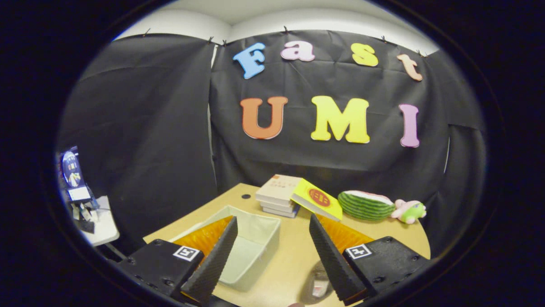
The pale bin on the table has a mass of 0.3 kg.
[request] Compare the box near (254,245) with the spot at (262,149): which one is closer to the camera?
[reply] The box near (254,245).
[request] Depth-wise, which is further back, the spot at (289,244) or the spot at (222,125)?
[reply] The spot at (222,125).
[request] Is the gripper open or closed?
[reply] It is open.
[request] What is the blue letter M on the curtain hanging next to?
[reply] The letter M is yellow, not blue, and it hangs between an orange U and a purple I.
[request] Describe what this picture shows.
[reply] A fisheye view shows an open two-fingered gripper over a wooden table with a pale bin, a stack of books, a watermelon-patterned item and a soft toy, in front of black curtains with colourful letters.
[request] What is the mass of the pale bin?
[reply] The pale bin has a mass of 0.3 kg.
